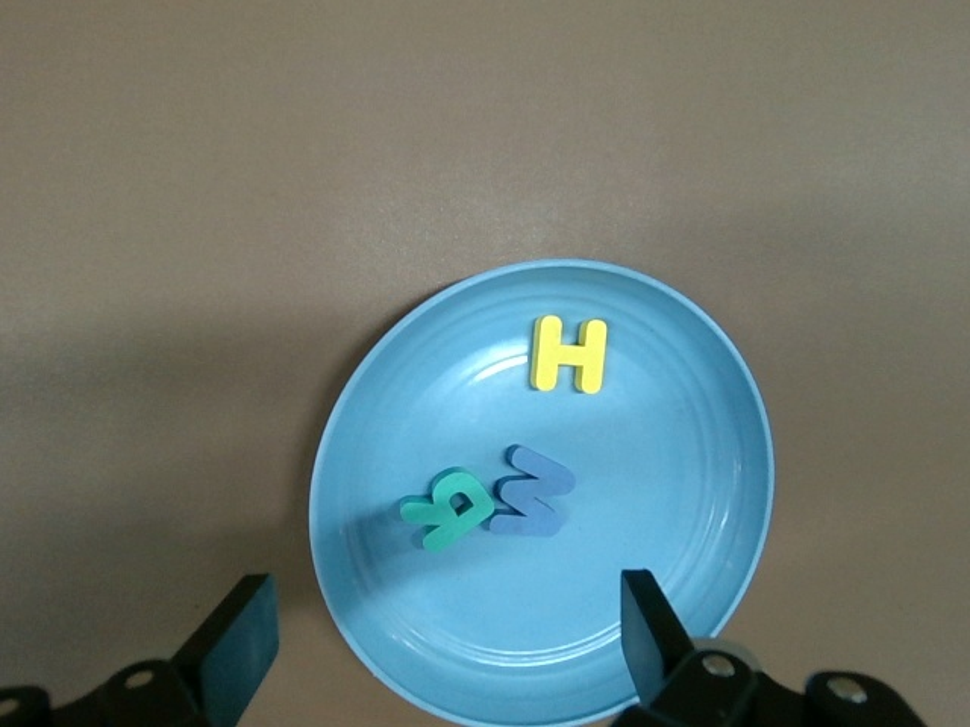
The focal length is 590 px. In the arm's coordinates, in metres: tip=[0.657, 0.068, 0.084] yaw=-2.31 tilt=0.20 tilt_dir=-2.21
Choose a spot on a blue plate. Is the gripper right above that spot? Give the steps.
Blue plate: at (729, 394)
Spot straight below the gripper: (422, 493)
Offset right in the image ~ 0.136 m
Offset up in the image ~ 0.036 m
Image right, in the arm's axes = (cos(yaw), sin(yaw)) = (cos(-2.31), sin(-2.31)) = (-0.674, -0.739)
Image up, in the arm's axes = (-sin(yaw), cos(yaw)) = (0.739, -0.674)
Move = offset right * image right + offset up * image up = 0.136 * (-0.674, -0.739) + 0.036 * (0.739, -0.674) = (-0.065, -0.125) m
New position = tip + move = (0.657, 0.068) + (-0.065, -0.125) = (0.592, -0.057) m
Length of the move = sqrt((-0.065)**2 + (-0.125)**2) = 0.141 m
Lined up (within 0.02 m)? 0.141 >= 0.02, so no
